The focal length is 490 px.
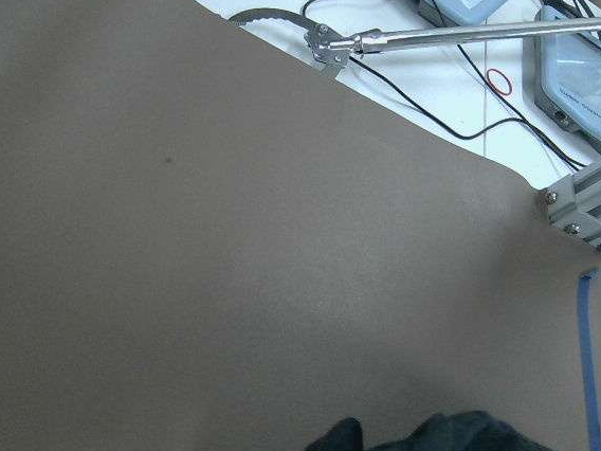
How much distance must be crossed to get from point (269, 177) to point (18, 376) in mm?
147

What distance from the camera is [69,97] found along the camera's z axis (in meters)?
0.24

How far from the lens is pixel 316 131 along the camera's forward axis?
11.74 inches

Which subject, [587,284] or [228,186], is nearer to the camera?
[228,186]

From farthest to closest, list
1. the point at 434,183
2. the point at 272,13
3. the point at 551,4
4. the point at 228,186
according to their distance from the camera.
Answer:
the point at 551,4 > the point at 272,13 > the point at 434,183 > the point at 228,186

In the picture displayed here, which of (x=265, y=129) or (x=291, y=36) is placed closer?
(x=265, y=129)

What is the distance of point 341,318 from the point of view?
245 millimetres

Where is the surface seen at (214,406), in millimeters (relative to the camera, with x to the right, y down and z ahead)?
(-35, 74, 201)

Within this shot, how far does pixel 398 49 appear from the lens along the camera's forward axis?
1.713 feet

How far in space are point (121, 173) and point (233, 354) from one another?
3.89 inches

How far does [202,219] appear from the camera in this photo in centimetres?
23.8

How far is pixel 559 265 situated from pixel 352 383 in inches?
7.55

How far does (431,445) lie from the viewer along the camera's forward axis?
8.22 inches

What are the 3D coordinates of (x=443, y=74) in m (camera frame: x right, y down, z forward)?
(0.171, -0.180, 0.588)

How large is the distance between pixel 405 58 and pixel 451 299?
0.37 meters

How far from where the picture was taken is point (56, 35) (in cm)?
25.0

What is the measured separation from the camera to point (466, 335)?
274mm

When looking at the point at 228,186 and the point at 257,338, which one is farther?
the point at 228,186

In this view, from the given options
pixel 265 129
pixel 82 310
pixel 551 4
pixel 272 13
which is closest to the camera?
pixel 82 310

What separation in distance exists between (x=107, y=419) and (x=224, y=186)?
120 mm

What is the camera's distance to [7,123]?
0.717 ft

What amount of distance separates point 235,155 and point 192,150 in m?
0.02

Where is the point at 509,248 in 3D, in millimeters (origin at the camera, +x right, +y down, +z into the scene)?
(138, 15, 323)
